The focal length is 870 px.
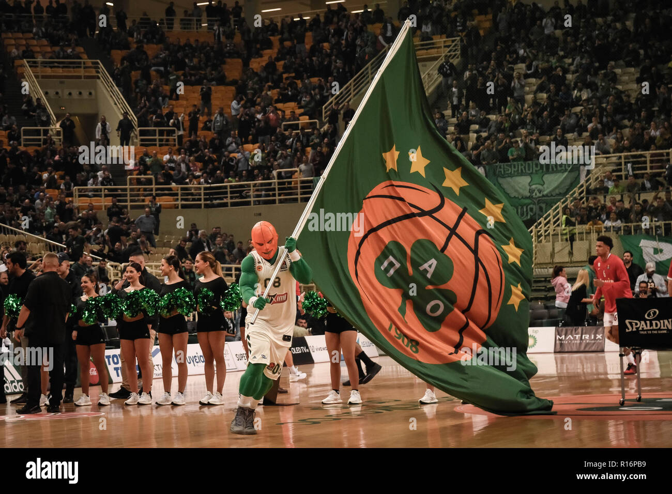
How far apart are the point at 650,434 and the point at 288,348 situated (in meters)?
3.44

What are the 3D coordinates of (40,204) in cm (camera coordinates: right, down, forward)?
(-872, -126, 2575)

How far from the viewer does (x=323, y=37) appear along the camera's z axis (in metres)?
32.9

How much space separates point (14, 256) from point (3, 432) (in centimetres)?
327

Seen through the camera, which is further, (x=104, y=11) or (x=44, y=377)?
(x=104, y=11)

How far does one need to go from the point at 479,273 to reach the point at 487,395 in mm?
1443

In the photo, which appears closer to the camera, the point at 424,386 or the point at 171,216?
the point at 424,386

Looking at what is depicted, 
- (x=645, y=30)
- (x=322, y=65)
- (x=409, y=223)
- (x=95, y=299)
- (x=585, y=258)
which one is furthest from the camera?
(x=322, y=65)

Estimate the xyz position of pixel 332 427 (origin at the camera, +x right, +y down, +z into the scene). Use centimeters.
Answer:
(-3, 179, 866)

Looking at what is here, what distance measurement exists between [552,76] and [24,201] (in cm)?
1641

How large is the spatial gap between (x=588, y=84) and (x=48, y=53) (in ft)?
63.6

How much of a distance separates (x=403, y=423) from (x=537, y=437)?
1747mm

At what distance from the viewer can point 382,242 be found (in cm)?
923

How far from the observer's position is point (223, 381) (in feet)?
36.7

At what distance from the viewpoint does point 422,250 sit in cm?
929

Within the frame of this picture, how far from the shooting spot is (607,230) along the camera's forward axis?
2191 cm

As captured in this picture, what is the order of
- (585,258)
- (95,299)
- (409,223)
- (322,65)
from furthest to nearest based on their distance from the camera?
(322,65) → (585,258) → (95,299) → (409,223)

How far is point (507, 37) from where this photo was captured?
1118 inches

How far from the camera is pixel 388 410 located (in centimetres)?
1018

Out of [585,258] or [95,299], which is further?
[585,258]

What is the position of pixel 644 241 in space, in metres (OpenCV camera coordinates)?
(7.49, -0.14, 21.17)

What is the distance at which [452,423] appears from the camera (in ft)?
28.7

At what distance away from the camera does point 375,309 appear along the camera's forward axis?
891cm
